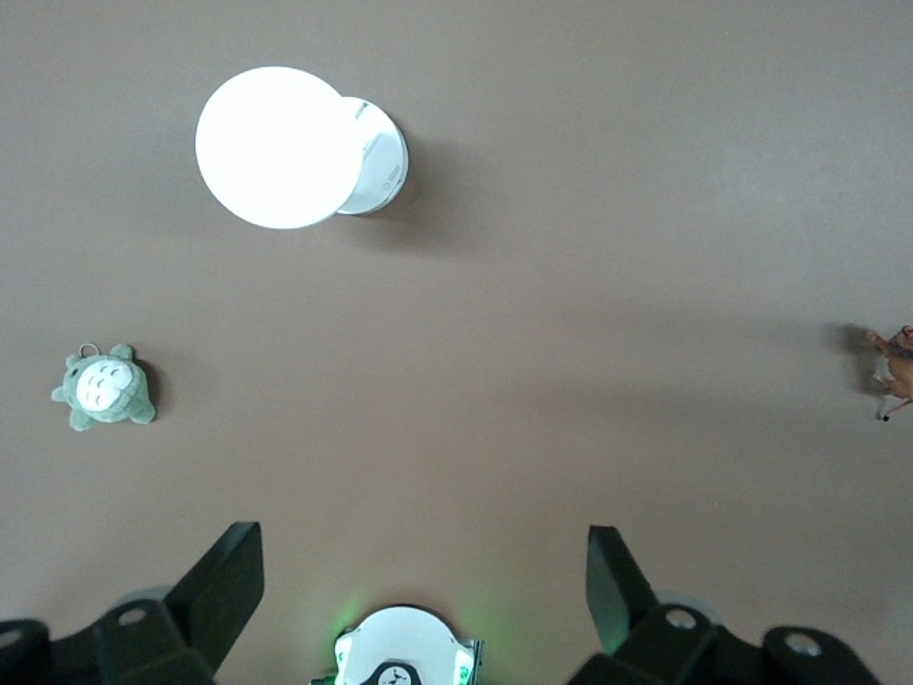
| sideways offset of the lamp at column 293, row 153 from fingertips | 11.0 cm to the left |
| gripper approach offset of the lamp at column 293, row 153 | 24.6 cm |
| Wrist image vertical direction from the tool axis for the lamp at column 293, row 153 | up |
